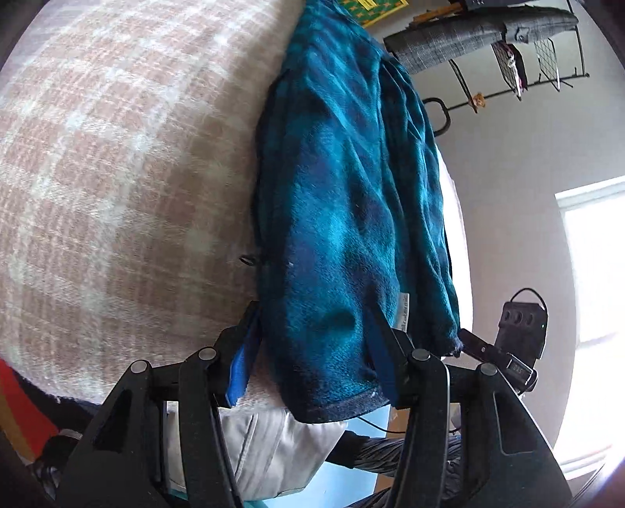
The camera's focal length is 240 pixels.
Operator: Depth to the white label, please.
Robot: 6.0 inches
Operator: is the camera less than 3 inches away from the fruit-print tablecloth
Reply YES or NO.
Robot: Not visible
